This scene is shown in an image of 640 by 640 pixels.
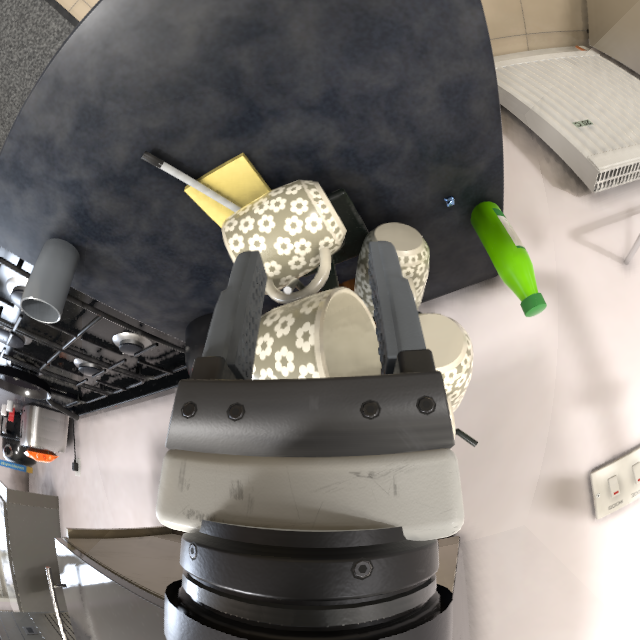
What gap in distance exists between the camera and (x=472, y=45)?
0.525 feet

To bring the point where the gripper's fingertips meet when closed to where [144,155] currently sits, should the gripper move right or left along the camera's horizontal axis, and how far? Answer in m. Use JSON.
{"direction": "left", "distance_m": 0.155}

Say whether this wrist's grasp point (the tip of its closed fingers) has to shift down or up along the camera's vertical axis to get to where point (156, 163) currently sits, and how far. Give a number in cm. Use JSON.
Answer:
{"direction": "up", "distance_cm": 11.6}

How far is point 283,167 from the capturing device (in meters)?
0.271

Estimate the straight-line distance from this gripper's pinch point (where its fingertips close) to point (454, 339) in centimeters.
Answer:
15.5

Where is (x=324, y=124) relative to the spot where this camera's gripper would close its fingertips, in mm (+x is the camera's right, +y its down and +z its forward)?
(6, -150, 106)

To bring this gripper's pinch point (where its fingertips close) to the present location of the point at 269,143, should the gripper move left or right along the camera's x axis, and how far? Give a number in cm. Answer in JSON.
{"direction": "left", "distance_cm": 4.5}

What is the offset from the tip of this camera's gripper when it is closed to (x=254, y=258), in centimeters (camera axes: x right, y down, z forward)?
(-2.5, 0.1, -0.8)

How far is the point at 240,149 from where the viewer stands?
24.5cm

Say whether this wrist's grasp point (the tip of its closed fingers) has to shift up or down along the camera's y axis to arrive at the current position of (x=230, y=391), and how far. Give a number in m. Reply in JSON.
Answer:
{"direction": "down", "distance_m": 0.044}

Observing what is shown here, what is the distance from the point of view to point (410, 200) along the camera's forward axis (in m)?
0.328

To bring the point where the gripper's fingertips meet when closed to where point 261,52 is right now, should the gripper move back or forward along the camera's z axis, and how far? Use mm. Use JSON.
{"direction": "forward", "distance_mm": 38}

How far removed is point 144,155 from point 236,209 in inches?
4.39

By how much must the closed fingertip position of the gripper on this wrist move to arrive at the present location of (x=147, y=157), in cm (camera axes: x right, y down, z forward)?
(-15.3, -12.0, 8.6)

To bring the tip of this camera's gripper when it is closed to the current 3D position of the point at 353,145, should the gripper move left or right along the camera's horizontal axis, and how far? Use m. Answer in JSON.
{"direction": "right", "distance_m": 0.034}

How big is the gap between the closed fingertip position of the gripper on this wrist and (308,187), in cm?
13.7

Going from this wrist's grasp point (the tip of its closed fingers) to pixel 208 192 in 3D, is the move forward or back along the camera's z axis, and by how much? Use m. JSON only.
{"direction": "forward", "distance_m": 0.138}

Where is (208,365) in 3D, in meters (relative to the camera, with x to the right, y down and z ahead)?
(-0.033, 0.014, 0.086)
